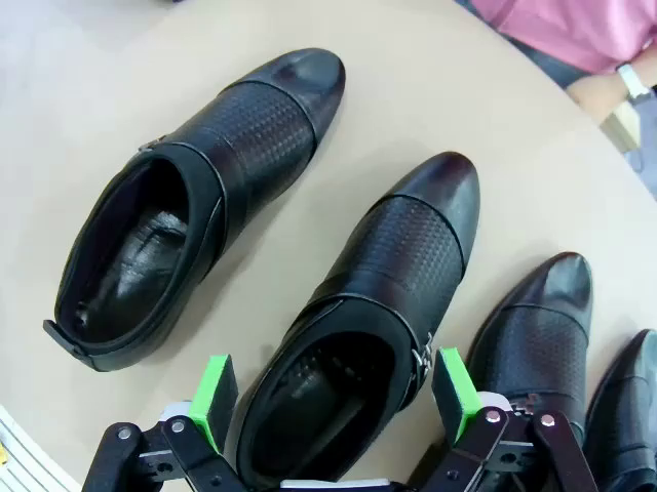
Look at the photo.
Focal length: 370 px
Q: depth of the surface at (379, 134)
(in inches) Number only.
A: 11.3
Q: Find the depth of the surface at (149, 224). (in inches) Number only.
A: 7.5
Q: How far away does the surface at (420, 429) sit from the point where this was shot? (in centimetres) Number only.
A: 25.6
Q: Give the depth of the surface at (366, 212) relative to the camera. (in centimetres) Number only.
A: 25.7
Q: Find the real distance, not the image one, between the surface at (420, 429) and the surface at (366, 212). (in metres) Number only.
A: 0.169
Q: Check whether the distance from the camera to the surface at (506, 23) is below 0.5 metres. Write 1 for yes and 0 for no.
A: 1
